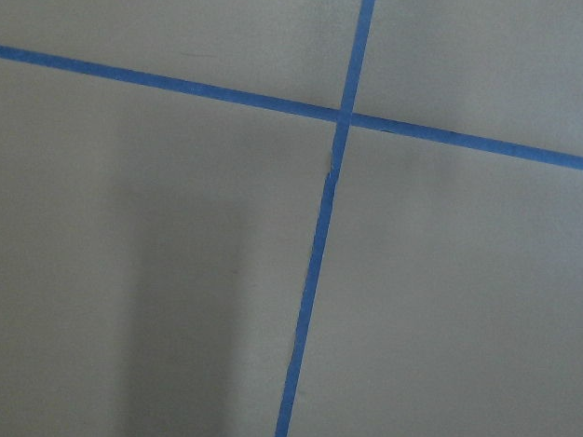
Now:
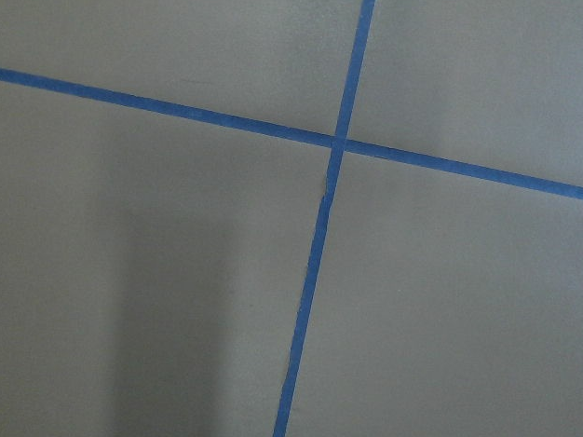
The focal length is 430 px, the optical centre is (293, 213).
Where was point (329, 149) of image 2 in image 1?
[334, 124]
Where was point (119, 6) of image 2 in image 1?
out of view
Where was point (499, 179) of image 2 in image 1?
[514, 153]
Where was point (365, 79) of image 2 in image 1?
[372, 50]
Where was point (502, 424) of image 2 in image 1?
[517, 409]
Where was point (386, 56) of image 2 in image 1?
[394, 25]
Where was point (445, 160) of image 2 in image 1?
[456, 134]
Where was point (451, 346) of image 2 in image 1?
[463, 327]
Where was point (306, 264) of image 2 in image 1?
[312, 243]
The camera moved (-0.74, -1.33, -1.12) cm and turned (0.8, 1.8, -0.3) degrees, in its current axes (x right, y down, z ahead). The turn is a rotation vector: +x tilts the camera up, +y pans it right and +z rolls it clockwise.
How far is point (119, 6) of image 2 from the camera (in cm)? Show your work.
In image 1: out of view, so can't triangulate
Estimated depth: about 34.8 cm
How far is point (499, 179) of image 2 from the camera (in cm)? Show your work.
In image 1: (514, 153)
Lens distortion: small
Corrected for the turn = (514, 153) rotated by (-0.8, -1.8, 0.3) degrees = (497, 161)
Parallax in y = 161 - 179 = -18 px
Pixels from centre = 161 - 213 = -52 px
Depth = (focal length * move down - pixels from centre * move ahead) / parallax = (430 * (-1.33) - (-52) * (-1.12)) / (-18) = (-571.9 - 58.24) / (-18) = -630.14 / (-18) = 35.0 cm
